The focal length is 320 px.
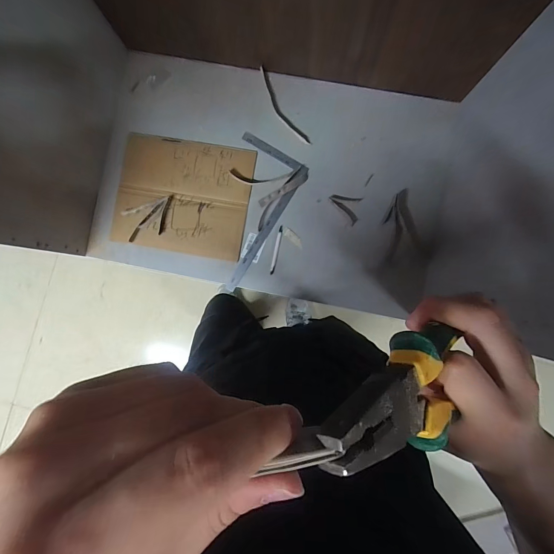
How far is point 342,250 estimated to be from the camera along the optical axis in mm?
716

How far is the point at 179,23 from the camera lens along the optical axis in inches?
25.47

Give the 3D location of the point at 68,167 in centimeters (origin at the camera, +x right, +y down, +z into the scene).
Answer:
(-41.8, -22.0, 65.0)

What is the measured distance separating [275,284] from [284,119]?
14.86 inches

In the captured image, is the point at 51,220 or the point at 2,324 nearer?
the point at 51,220

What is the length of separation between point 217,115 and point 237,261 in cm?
34.0

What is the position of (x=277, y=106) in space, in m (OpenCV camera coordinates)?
(0.000, -0.388, 0.738)

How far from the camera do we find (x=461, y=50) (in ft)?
1.930

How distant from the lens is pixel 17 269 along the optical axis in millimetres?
1396

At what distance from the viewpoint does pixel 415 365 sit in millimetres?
154

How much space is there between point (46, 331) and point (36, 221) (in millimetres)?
1042

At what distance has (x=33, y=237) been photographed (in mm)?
599

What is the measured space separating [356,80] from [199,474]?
2.680ft

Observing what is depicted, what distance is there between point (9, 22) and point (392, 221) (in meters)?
0.734

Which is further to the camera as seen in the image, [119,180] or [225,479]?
[119,180]

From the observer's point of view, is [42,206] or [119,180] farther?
[119,180]

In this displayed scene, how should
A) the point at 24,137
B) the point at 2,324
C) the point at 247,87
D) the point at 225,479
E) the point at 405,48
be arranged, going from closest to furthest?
the point at 225,479
the point at 24,137
the point at 405,48
the point at 247,87
the point at 2,324

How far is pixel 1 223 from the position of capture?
53.4cm

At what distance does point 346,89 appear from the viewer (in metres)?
0.738

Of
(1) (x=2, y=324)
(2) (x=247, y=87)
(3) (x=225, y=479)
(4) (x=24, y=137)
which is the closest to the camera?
(3) (x=225, y=479)

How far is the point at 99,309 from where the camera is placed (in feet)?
4.583

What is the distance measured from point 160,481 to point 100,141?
80.8 centimetres

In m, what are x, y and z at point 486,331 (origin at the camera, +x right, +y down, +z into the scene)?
(0.116, 0.030, 0.180)
